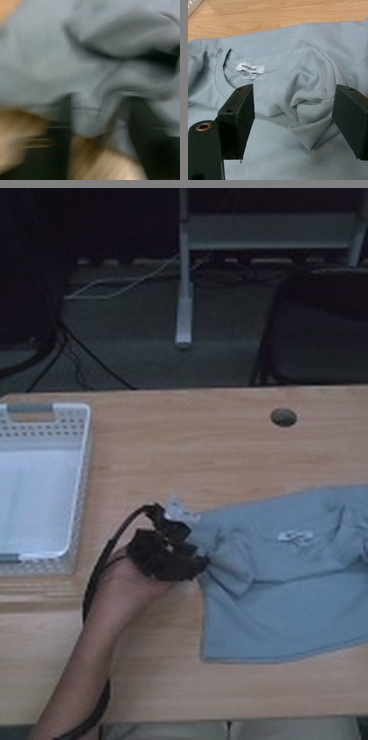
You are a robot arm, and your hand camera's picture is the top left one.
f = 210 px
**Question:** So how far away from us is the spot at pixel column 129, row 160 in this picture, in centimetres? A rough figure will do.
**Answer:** 11 cm

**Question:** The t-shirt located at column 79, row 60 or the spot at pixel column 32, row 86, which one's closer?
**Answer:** The spot at pixel column 32, row 86

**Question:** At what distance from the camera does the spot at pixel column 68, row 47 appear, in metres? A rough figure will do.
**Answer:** 0.12 m

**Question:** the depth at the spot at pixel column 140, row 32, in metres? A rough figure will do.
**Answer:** 0.11 m

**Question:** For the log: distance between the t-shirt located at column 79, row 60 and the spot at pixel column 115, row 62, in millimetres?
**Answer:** 22 mm

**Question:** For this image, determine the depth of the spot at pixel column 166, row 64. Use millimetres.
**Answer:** 125 mm

